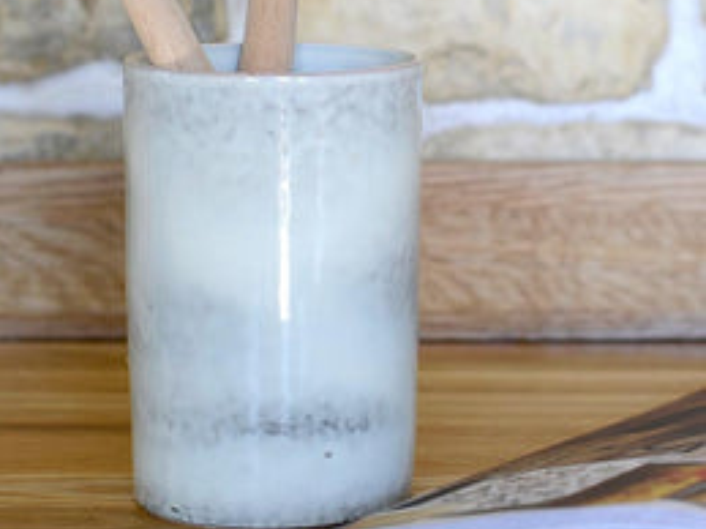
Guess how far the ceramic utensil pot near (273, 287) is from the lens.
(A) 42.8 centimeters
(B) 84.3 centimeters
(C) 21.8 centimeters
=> B
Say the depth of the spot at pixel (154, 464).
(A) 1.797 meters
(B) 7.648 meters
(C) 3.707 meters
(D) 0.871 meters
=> D
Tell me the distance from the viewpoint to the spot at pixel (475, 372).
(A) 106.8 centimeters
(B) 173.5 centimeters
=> A
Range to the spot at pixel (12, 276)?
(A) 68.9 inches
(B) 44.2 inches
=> B
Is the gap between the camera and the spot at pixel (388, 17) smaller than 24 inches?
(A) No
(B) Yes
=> A
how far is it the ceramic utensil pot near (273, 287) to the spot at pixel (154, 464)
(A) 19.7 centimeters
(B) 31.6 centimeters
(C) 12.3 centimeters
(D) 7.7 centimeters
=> D
